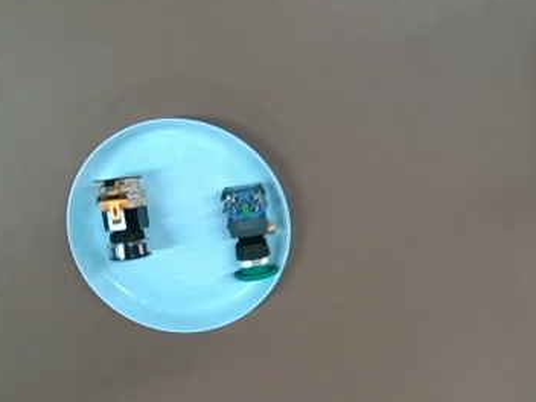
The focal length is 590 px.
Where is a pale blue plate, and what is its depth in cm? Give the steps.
Pixel: (183, 288)
Edges: (67, 226), (290, 226)
Span in the image = 290 − 67 = 223 px
True span ≈ 18.4 cm
Distance from the camera = focal length × true span ÷ span in the image = 590 × 18.4 ÷ 223 = 48.7 cm
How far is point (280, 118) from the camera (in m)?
0.485
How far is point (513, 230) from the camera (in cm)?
53.2
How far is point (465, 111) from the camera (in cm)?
49.4
